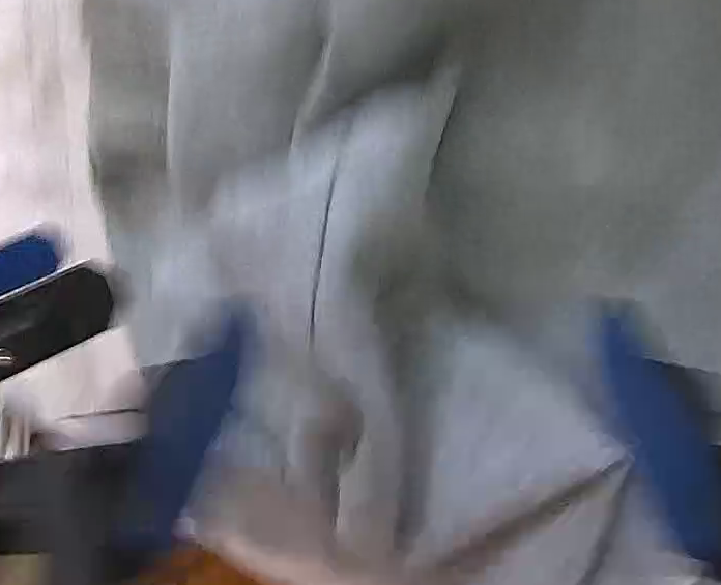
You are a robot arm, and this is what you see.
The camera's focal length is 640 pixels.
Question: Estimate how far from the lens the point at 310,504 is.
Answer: Roughly 29.6 centimeters.

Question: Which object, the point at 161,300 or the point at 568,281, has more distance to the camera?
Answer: The point at 161,300 is further.

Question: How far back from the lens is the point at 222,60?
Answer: Around 24.0 centimeters.

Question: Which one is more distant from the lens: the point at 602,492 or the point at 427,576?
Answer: The point at 427,576 is further away.

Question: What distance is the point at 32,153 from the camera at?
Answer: The point at 32,153 sits about 38.2 centimeters away.

